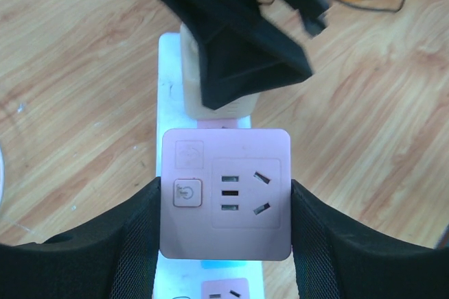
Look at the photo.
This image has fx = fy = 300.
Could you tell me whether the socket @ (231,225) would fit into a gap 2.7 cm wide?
Nope.
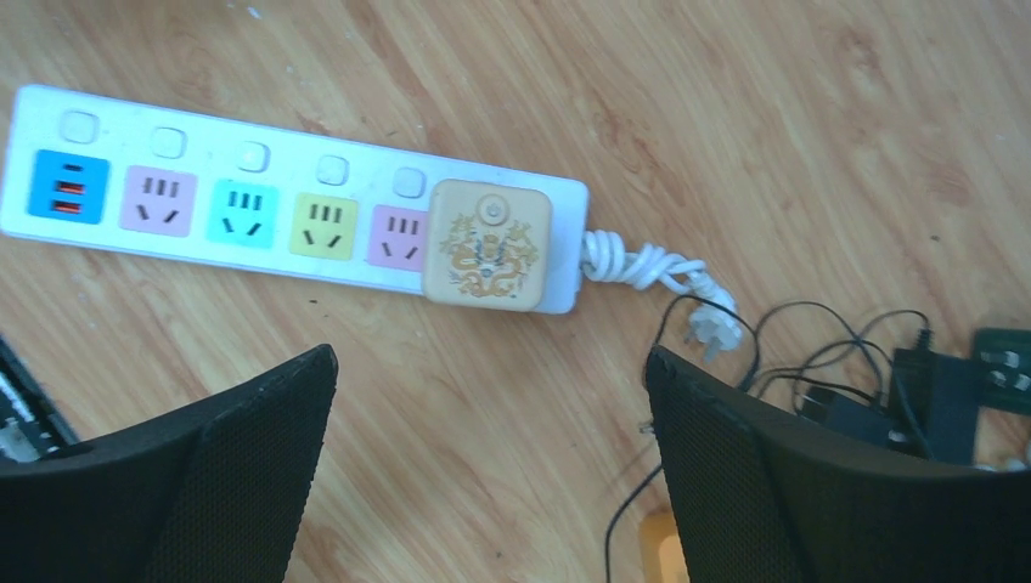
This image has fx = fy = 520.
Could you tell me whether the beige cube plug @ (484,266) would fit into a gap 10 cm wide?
Yep.
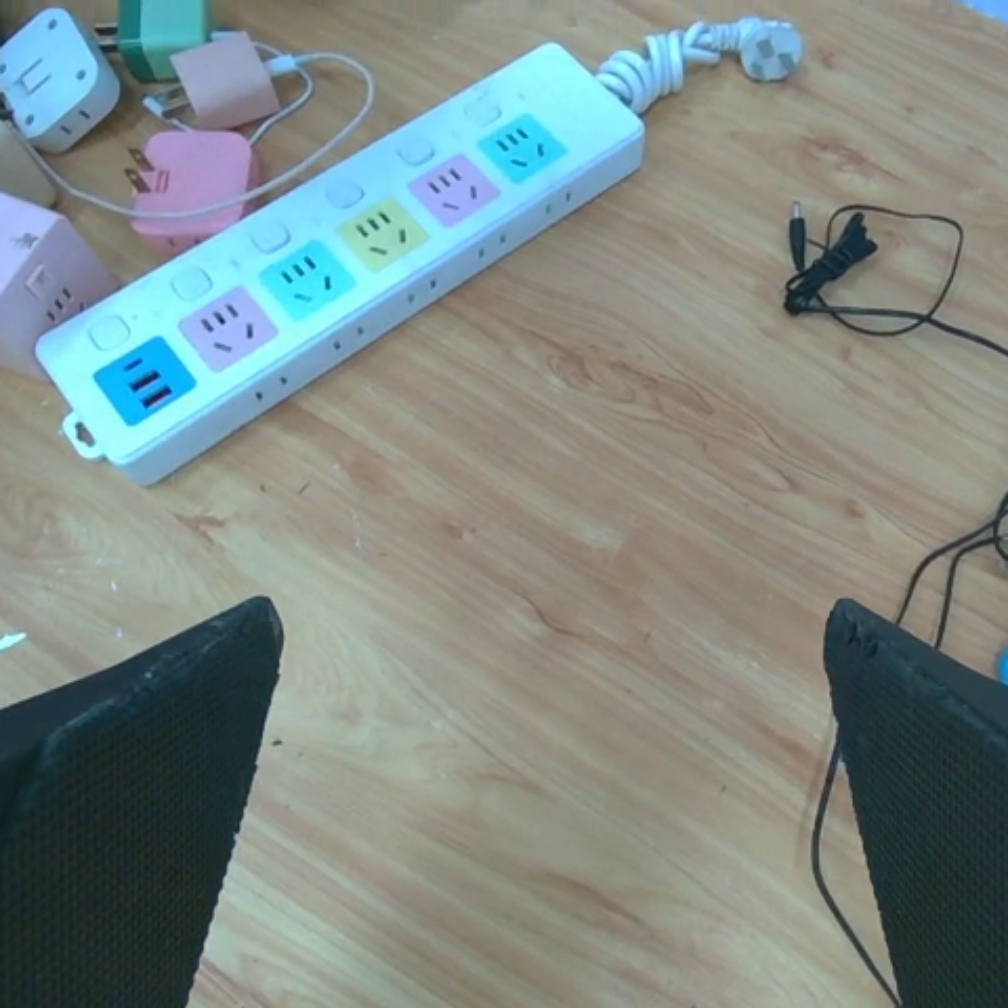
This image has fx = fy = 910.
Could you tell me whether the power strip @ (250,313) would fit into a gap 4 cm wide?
Nope.
